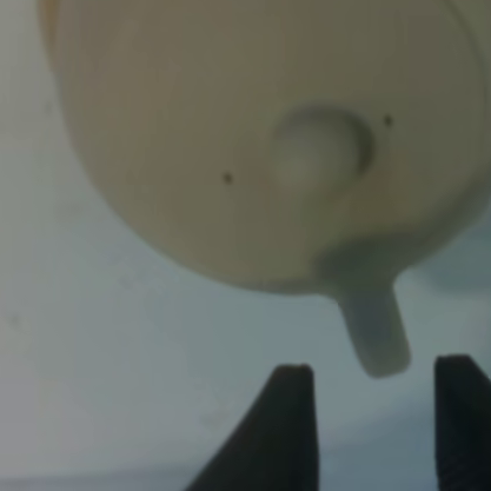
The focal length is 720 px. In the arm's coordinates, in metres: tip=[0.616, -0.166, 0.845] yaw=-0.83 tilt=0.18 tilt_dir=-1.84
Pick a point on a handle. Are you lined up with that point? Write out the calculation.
Handle: at (370, 309)
Where the gripper would land: (339, 305)
Error right in the image: about 0.006 m
Error up in the image: about -0.001 m
Image right, in the arm's axes = (cos(yaw), sin(yaw)) = (cos(-0.83), sin(-0.83)) = (0.675, -0.738)
Image up, in the arm's axes = (-sin(yaw), cos(yaw)) = (0.738, 0.675)
Move = error right * image right + error up * image up = 0.006 * (0.675, -0.738) + (-0.001) * (0.738, 0.675) = (0.003, -0.005) m
Target = tip + move = (0.616, -0.166) + (0.003, -0.005) = (0.619, -0.171) m
Distance to move = sqrt(0.003^2 + (-0.005)^2) = 0.006 m
Lined up (within 0.02 m)? 0.006 < 0.02, so yes
